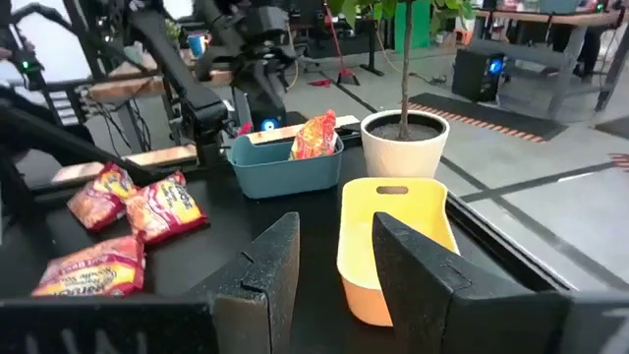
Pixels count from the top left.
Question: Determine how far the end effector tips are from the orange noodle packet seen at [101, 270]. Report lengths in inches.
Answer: 17.2 in, roughly.

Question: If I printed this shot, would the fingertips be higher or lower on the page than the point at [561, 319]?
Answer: In the shot, the fingertips appear higher than the point at [561, 319].

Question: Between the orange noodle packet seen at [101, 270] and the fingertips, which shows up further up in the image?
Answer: The fingertips are further up in the image.

